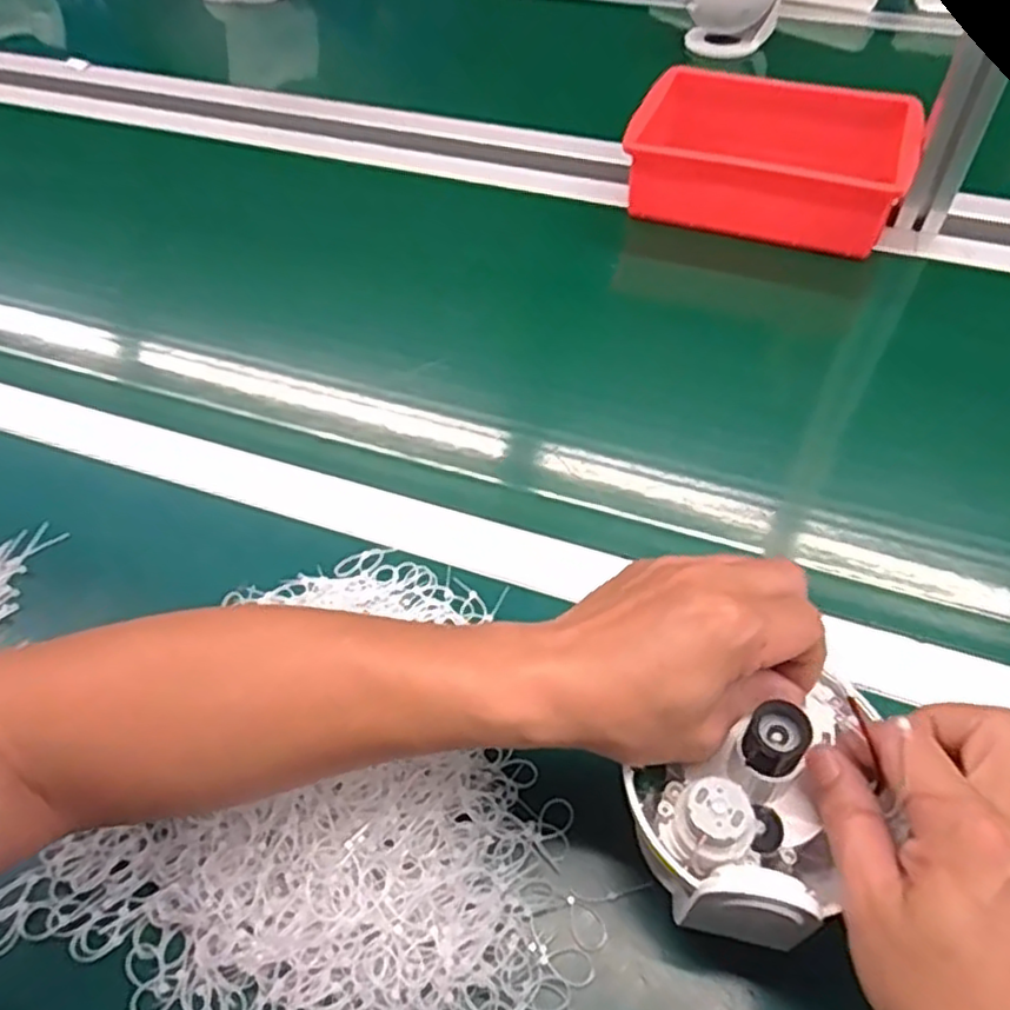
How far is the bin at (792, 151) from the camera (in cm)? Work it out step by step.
Endpoints: (623, 134), (912, 182)
Physical size ≈ 27.2 cm
Size in the image = √((912 - 623)² + (182 - 134)²) = 293 px
Focal length ≈ 780 px
Depth = focal length · physical size / size in the image = 780 · 27.2 / 293 = 72.4 cm
